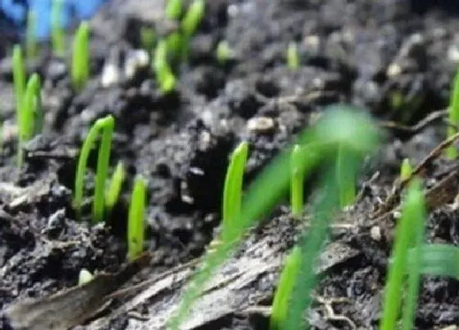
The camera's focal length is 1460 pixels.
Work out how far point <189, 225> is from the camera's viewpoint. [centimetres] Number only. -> 31.7
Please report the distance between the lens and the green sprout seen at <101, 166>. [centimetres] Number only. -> 28.4
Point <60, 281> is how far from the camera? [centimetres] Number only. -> 28.5
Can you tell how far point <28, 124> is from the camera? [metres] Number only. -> 0.313
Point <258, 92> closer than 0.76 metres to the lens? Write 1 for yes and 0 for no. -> 1
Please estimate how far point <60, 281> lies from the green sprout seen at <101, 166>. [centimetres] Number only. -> 2.4
